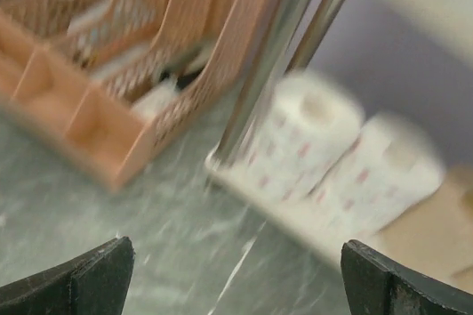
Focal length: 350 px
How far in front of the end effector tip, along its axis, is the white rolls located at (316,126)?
0.211 meters

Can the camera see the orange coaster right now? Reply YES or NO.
NO

